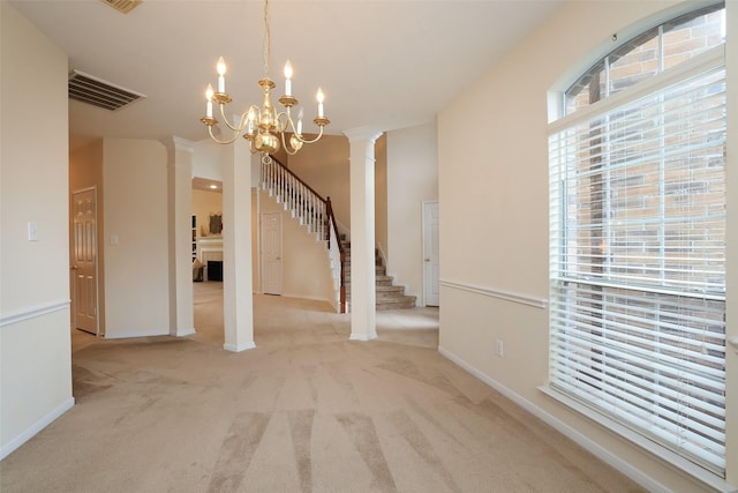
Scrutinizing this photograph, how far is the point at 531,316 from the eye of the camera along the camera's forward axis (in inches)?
96.7

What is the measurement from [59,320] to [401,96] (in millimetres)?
3293

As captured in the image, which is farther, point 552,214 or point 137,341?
point 137,341

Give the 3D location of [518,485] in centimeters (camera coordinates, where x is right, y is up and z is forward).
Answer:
(72, -115, 171)

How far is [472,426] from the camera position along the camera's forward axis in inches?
88.7

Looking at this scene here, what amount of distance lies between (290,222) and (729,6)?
7227 millimetres

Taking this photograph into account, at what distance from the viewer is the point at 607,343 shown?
6.31 feet

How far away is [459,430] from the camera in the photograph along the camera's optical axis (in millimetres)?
2209

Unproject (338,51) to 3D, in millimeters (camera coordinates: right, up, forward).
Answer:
(-224, 1428, 2584)

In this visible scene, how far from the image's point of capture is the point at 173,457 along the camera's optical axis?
76.7 inches

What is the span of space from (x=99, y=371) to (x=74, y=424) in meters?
1.15

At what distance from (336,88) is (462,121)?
1214mm

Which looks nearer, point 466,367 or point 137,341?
point 466,367

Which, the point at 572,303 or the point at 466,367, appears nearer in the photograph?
the point at 572,303

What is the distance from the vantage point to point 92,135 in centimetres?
444

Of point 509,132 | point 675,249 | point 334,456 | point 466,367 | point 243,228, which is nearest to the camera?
point 675,249

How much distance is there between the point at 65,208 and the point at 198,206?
9839 millimetres

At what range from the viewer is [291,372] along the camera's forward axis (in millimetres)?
3254

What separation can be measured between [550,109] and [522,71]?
0.42 metres

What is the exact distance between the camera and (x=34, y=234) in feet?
7.38

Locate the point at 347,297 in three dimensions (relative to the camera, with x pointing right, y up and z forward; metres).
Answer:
(-0.39, -0.93, 6.45)

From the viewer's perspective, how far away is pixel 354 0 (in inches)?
80.8

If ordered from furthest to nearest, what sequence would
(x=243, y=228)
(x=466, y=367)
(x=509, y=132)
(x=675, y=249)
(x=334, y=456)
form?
(x=243, y=228) > (x=466, y=367) > (x=509, y=132) > (x=334, y=456) > (x=675, y=249)
